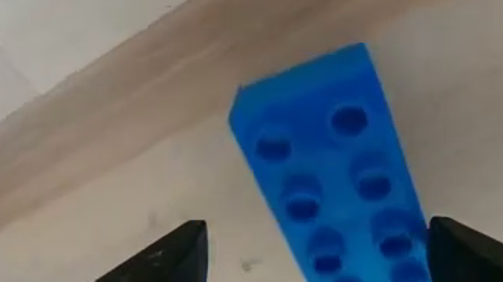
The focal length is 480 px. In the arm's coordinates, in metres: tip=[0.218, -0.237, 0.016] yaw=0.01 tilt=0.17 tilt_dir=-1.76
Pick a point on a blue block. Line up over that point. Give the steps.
Blue block: at (335, 183)
Spot straight below the gripper: (313, 233)
Offset right in the image: about 0.004 m
Offset up in the image: about 0.013 m
Image right, in the arm's axes = (cos(yaw), sin(yaw)) = (cos(0.01), sin(0.01)) = (1.000, 0.010)
Image up, in the arm's axes = (-sin(yaw), cos(yaw)) = (-0.010, 1.000)
Move = offset right * image right + offset up * image up = 0.004 * (1.000, 0.010) + 0.013 * (-0.010, 1.000) = (0.004, 0.013) m
Target = tip + move = (0.218, -0.237) + (0.004, 0.013) = (0.222, -0.224) m
Length of the move = sqrt(0.004^2 + 0.013^2) = 0.014 m
Already lined up (within 0.02 m)? 0.014 < 0.02, so yes
